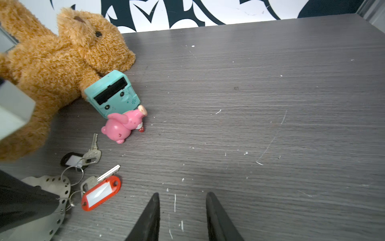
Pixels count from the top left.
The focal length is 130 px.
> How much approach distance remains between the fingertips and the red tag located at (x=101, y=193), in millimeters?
around 52 millimeters
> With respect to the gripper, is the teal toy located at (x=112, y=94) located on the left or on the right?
left
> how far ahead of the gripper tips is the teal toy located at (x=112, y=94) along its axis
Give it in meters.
around 0.142 meters
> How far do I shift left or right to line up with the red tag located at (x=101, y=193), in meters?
left by 0.101 meters
